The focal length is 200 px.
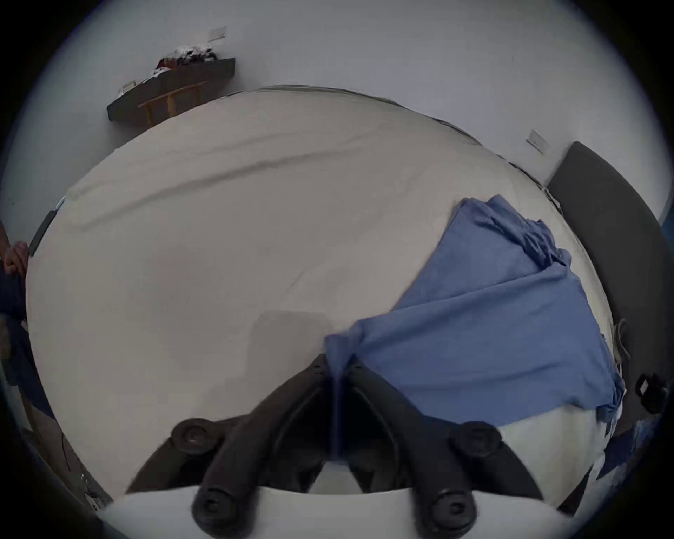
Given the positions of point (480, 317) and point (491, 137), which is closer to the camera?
point (480, 317)

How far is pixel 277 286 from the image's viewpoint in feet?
0.433

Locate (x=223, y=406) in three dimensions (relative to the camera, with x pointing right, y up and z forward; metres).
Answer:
(-0.064, -0.077, 0.083)

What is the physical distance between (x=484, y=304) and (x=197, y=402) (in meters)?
0.230

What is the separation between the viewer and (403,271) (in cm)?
15.6

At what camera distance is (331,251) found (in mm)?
156

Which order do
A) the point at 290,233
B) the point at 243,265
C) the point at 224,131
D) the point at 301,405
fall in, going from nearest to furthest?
the point at 301,405
the point at 243,265
the point at 290,233
the point at 224,131

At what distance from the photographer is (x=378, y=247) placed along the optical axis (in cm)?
16.6

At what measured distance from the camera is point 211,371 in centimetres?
9.3

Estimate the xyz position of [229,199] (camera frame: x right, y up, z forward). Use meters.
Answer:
(-0.109, 0.071, 0.175)

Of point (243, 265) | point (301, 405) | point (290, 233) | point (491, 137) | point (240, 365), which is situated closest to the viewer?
point (301, 405)

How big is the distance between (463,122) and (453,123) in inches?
2.56

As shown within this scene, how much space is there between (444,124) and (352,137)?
3.180 feet

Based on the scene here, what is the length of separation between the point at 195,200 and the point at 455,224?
0.295 meters

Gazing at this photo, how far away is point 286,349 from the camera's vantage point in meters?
0.110

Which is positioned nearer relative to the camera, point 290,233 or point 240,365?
point 240,365

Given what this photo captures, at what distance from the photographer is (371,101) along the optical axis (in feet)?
2.391

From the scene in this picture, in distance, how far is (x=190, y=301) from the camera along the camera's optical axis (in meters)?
0.114

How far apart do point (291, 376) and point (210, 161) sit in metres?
0.280

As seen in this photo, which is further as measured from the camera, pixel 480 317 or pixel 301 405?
pixel 480 317

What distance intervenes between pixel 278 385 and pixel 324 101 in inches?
31.19

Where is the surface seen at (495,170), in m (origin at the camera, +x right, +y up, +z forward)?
(0.527, 0.333, 0.474)

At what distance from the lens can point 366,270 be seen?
0.151 m
